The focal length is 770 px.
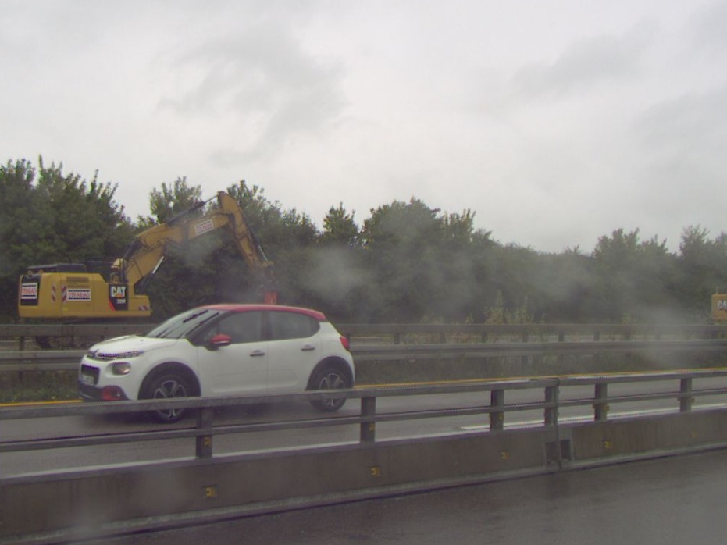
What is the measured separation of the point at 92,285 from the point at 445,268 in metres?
32.1

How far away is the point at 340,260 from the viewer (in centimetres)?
4733

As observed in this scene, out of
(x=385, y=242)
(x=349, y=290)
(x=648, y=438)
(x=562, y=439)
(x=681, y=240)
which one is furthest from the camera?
(x=681, y=240)

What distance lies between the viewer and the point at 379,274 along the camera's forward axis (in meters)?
49.3

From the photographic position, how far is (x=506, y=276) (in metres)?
56.1

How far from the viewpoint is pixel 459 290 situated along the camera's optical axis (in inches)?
2033

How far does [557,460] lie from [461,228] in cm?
4572

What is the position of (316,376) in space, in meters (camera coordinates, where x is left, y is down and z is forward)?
(0.68, 1.42, 10.88)

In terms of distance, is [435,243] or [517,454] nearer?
[517,454]

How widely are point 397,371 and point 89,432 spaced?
16.0 ft

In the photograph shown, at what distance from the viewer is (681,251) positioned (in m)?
72.6

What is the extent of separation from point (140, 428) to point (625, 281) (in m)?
58.7

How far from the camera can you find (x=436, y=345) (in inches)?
665

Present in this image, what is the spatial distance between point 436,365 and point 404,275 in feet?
106

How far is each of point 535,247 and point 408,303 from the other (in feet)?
45.2

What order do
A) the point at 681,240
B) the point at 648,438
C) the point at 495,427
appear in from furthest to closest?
1. the point at 681,240
2. the point at 648,438
3. the point at 495,427

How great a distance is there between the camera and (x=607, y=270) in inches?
2529

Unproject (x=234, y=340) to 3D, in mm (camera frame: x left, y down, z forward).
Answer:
(1738, 871, 10171)

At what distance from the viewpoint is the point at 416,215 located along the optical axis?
51.0 meters

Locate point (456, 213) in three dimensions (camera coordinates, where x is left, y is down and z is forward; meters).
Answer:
(-6.14, -3.86, 54.56)

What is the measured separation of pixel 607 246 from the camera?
219ft

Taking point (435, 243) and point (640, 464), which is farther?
point (435, 243)

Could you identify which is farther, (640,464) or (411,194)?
(411,194)
